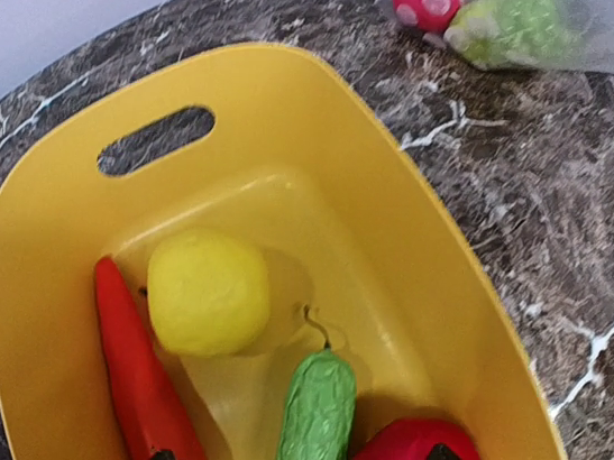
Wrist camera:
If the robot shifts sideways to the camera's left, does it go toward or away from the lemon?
toward
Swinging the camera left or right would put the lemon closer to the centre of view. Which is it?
left
